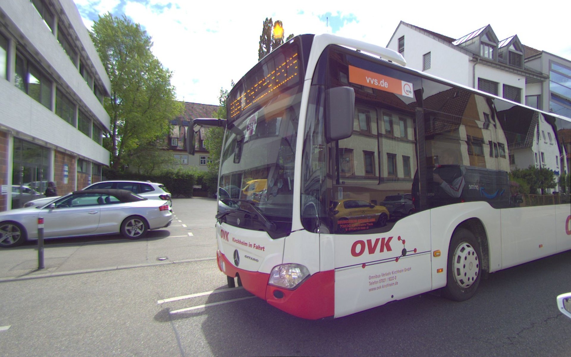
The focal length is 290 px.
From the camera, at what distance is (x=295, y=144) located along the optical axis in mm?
3882

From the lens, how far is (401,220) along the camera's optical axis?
3090 mm

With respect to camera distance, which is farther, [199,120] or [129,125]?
[199,120]

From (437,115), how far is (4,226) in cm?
966

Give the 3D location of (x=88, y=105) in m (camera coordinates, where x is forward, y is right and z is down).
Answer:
(22.57, -15.36, -5.60)

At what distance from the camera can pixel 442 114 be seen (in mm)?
3643

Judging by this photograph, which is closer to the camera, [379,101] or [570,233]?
[379,101]

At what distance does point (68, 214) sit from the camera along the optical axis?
7.64m

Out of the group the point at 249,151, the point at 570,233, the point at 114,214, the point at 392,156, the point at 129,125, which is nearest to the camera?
the point at 392,156

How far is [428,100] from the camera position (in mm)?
3508

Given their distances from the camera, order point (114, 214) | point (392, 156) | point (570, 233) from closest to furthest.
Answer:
point (392, 156), point (570, 233), point (114, 214)

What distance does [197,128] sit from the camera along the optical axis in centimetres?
6207

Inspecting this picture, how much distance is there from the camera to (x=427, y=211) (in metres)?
3.55

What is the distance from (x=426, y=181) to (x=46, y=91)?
800 inches

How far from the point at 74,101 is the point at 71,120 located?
1305 mm

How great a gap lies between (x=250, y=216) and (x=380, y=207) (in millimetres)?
2037

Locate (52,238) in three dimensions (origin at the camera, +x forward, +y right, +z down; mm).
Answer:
(8041, -6450, 1527)

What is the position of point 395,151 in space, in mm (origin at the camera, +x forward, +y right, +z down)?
(4209, 1558, -401)

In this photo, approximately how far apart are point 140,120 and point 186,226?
103 feet

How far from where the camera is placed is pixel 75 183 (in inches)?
850

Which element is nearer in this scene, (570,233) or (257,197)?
(257,197)

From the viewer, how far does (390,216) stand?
312cm

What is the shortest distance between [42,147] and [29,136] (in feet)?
13.1
